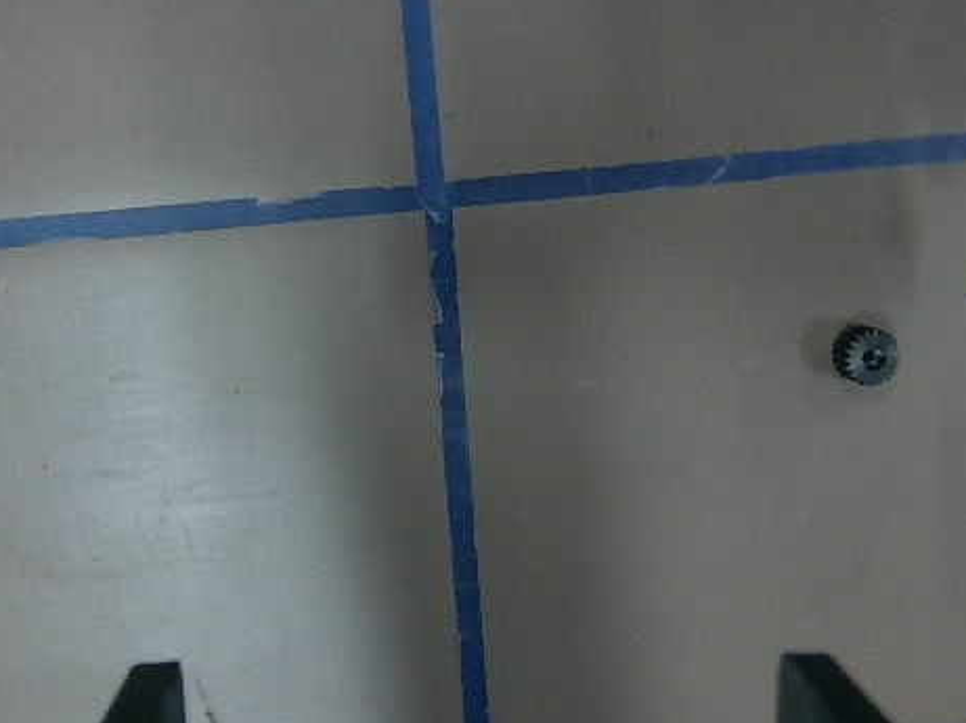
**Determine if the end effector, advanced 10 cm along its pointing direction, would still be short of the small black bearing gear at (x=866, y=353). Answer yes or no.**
yes

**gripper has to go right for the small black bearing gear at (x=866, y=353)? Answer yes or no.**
yes

